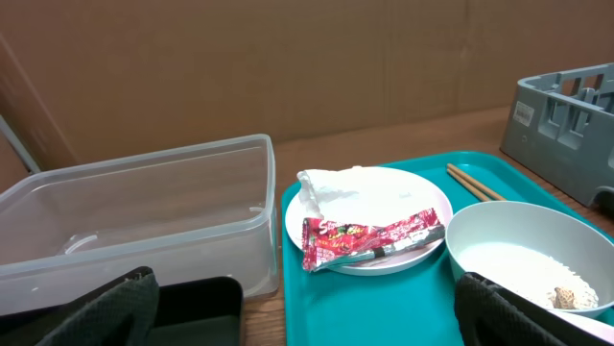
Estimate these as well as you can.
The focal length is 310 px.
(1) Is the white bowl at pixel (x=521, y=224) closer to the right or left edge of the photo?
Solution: Right
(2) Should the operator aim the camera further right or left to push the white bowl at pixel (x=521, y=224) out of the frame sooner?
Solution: Left
